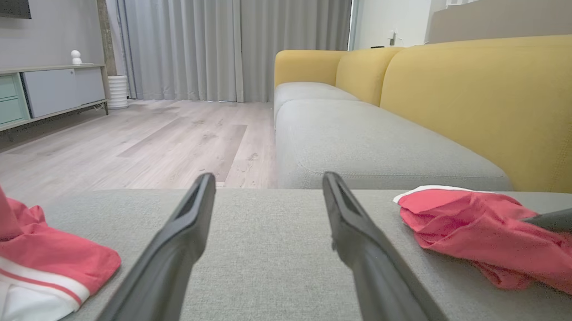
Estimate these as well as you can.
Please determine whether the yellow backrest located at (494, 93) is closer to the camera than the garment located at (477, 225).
No
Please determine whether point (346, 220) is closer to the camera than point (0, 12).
Yes
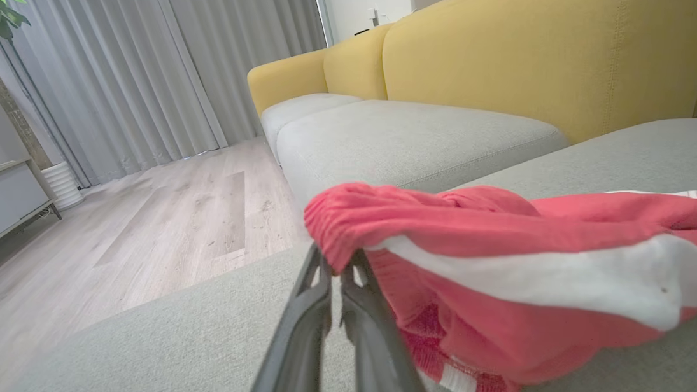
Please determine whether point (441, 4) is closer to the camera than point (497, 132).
No
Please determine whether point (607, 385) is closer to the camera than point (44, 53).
Yes
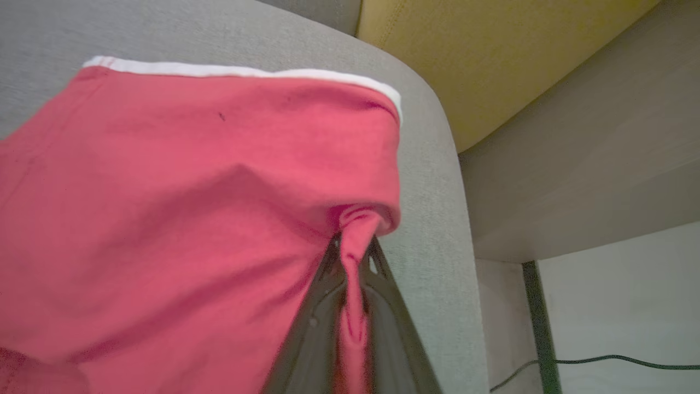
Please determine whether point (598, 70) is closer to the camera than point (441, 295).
No
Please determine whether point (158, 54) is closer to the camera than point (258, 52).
Yes
